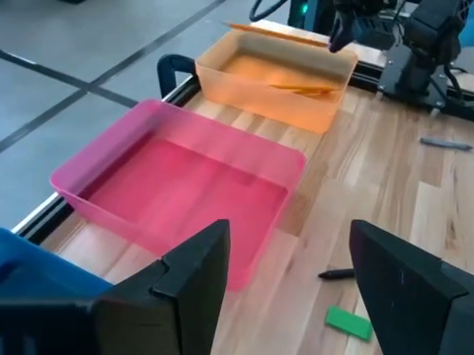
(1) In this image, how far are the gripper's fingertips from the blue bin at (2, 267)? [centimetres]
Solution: Around 38.4 centimetres to the blue bin at (2, 267).
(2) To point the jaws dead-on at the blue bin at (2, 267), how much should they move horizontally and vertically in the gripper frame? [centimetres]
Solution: The in-plane displacement from the gripper axis to the blue bin at (2, 267) amounts to 29.7 centimetres left and 15.0 centimetres down.
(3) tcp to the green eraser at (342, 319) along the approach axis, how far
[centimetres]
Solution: Roughly 17.1 centimetres.
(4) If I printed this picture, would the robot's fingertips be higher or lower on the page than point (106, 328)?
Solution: The robot's fingertips are higher in the picture.
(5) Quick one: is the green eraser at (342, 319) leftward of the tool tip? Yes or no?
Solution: No.
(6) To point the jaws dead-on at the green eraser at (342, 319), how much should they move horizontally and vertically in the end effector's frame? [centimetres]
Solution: Move the gripper 6.9 centimetres right and 20.0 centimetres down.
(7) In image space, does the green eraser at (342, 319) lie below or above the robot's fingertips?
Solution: In the photo, the green eraser at (342, 319) is below the robot's fingertips.
